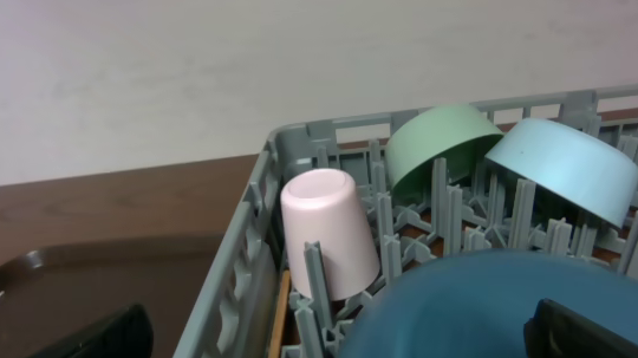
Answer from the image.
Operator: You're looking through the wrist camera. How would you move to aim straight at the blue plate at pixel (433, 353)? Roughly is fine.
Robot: Right by 4 cm; down by 5 cm
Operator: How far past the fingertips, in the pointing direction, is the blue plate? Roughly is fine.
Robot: 4 cm
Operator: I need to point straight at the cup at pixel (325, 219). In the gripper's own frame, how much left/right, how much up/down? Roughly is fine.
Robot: Left by 1 cm; down by 6 cm
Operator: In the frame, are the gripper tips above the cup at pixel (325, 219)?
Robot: No
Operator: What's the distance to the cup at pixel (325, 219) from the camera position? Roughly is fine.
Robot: 27 cm
